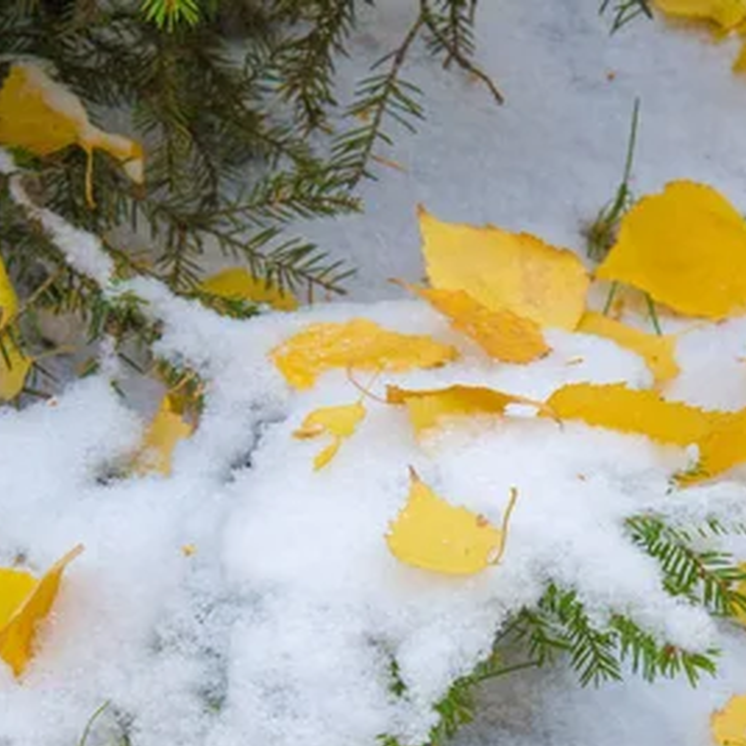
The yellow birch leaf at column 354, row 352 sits 58.4 centimetres from the camera.
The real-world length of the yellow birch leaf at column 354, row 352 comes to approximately 4.6 centimetres.
